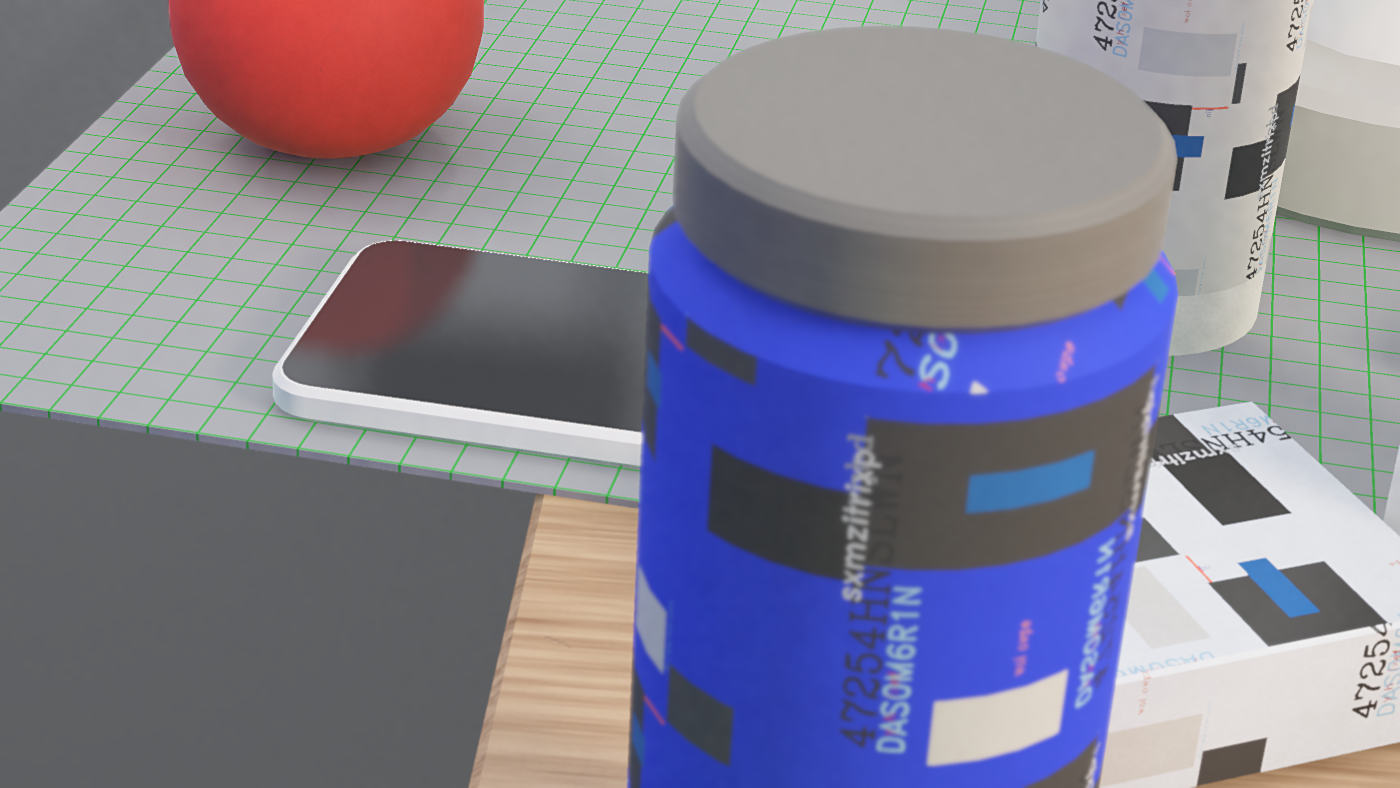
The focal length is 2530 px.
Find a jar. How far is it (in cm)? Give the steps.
Location: (896, 415)
Edges: (643, 401), (1156, 423)
Apparent size = sqrt((1156 - 643)^2 + (423 - 401)^2) = 513 px
Actual size ≈ 6.3 cm
Depth = focal length * actual size / apparent size = 2530 * 6.3 / 513 = 31.1 cm
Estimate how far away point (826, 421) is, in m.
0.29
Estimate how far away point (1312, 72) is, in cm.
61.8
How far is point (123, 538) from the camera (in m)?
1.85
